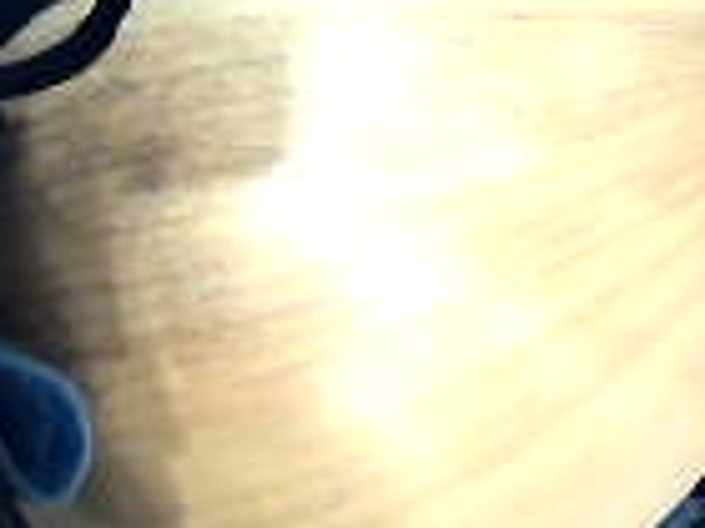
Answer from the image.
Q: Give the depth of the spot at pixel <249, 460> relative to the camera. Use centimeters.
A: about 21.1 centimeters
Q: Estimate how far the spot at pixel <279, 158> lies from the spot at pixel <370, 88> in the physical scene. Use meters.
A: about 0.052 meters
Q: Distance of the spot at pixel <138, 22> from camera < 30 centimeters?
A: yes
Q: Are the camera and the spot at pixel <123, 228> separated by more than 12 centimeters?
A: yes
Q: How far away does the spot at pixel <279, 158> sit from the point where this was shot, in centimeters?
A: about 16.7 centimeters
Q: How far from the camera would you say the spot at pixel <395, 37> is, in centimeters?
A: about 16.0 centimeters
